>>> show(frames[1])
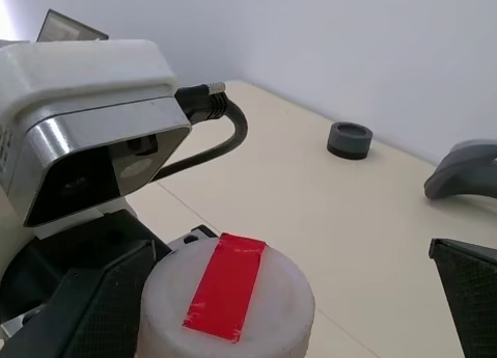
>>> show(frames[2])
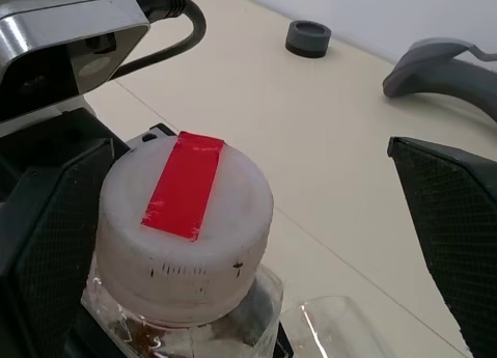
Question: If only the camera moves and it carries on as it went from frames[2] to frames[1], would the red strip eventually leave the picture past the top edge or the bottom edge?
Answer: The bottom edge

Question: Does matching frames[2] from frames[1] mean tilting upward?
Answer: No

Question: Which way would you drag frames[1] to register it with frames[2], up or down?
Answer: Up

